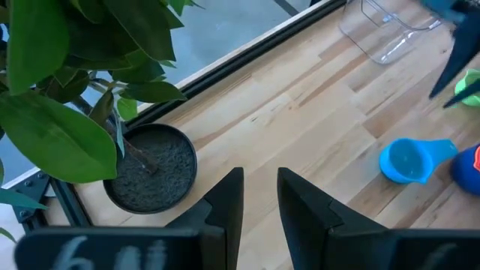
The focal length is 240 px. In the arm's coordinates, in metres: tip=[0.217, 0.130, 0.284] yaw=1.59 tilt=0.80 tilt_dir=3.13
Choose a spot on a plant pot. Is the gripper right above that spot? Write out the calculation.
Plant pot: at (150, 166)
Spot straight below the gripper: (244, 232)
Offset right in the picture ≈ -0.124 m
Offset up in the picture ≈ 0.071 m
Picture right, in the arm's axes = (cos(yaw), sin(yaw)) = (cos(1.59), sin(1.59)) = (-0.019, 1.000)
Picture up, in the arm's axes = (-sin(yaw), cos(yaw)) = (-1.000, -0.019)
Move = offset right · picture right + offset up · picture up = -0.124 · (-0.019, 1.000) + 0.071 · (-1.000, -0.019) = (-0.069, -0.125) m
Target = tip + move = (0.217, 0.130) + (-0.069, -0.125) = (0.148, 0.005) m
Distance to move = √((-0.069)² + (-0.125)²) = 0.143 m
Lined up (within 0.02 m)? 0.143 ≥ 0.02, so no
